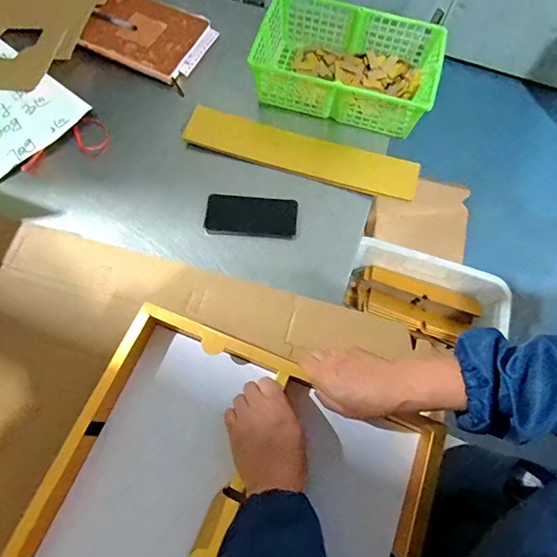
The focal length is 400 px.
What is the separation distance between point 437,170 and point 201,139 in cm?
127.1

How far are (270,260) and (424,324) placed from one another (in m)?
0.76

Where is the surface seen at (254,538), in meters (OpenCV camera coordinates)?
(-0.020, 0.222, 0.340)

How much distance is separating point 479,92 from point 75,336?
1738mm

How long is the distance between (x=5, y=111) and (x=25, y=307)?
44.5 cm

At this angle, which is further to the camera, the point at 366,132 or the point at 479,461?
the point at 366,132

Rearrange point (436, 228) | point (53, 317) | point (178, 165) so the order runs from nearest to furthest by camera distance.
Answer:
1. point (53, 317)
2. point (178, 165)
3. point (436, 228)

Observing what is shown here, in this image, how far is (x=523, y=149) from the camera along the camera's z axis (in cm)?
160.3

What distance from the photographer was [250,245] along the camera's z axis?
2.202 ft

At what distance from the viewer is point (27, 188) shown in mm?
709

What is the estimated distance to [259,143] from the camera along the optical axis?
0.74 metres

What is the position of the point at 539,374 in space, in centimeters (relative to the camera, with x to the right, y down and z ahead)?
(22.8, 8.4, 34.7)

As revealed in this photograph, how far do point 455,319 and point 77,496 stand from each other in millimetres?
1137

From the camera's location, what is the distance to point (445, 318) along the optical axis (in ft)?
4.14

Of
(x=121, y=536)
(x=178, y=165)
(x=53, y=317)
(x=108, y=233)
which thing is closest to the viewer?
(x=121, y=536)

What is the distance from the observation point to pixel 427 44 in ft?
2.50

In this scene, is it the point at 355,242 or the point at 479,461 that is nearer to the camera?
the point at 479,461

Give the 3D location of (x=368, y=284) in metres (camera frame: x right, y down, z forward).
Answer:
(0.291, 0.019, 1.288)

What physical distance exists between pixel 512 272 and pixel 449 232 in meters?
0.34

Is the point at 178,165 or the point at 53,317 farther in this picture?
the point at 178,165

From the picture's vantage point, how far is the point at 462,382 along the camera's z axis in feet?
1.25

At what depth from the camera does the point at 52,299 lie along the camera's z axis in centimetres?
57.8

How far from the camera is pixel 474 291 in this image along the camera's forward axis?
1.23 m
